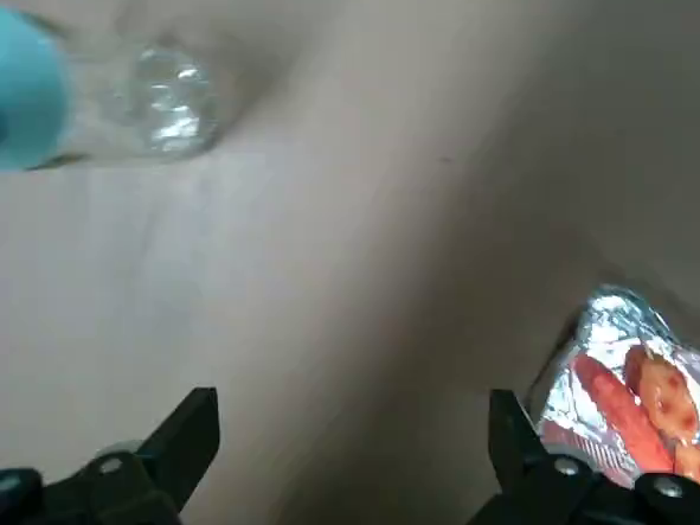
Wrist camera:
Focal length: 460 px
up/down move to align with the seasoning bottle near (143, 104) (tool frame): up: 5.2 inches
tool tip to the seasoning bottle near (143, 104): 11.4 inches
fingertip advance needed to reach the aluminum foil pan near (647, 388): 8.3 inches
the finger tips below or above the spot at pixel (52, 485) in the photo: above
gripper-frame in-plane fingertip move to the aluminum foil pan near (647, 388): right: 8.8 inches, down: 3.6 inches
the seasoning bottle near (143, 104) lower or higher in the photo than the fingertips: higher
